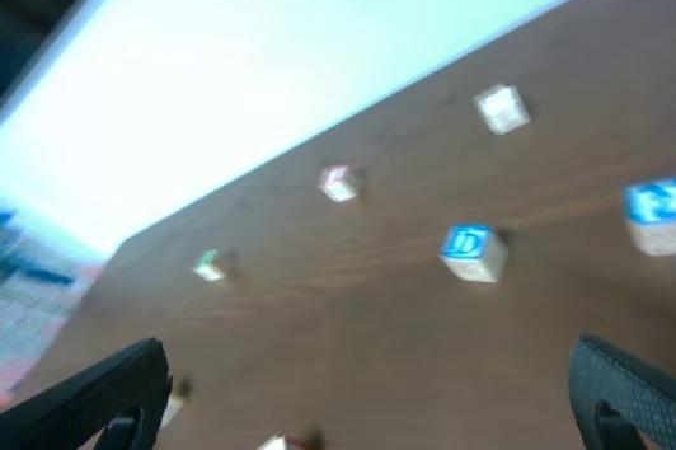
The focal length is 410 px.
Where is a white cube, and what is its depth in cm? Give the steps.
Location: (500, 104)
Opposite edges: (492, 87), (512, 128)
Apparent span = √((512 − 492)² + (128 − 87)²) = 46 px
Real span ≈ 4.6 cm
Depth = focal length × real span ÷ apparent span = 410 × 4.6 ÷ 46 = 41.0 cm
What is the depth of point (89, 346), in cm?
71.2
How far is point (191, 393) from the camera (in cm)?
44.4
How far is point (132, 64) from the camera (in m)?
0.707
